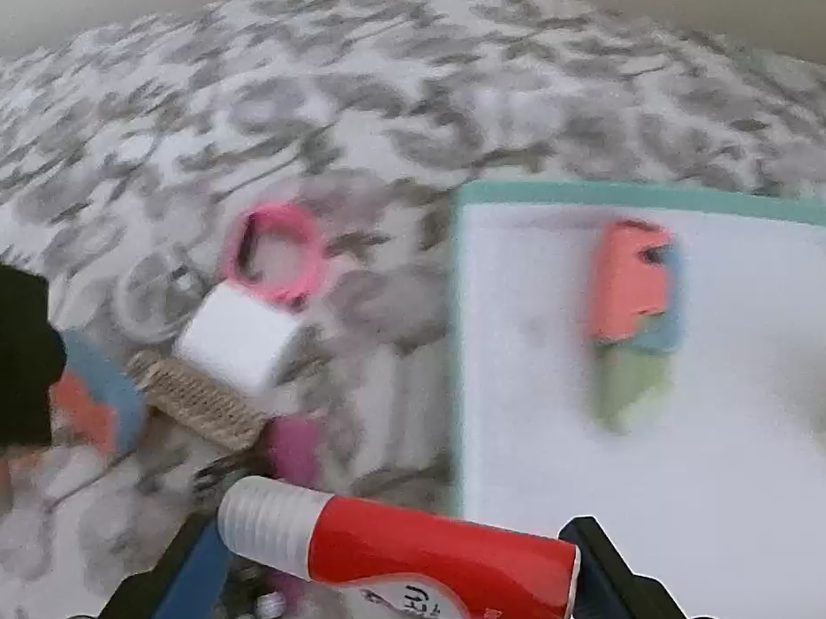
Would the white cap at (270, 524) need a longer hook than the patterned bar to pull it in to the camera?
no
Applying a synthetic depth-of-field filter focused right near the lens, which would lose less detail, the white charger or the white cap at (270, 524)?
the white cap
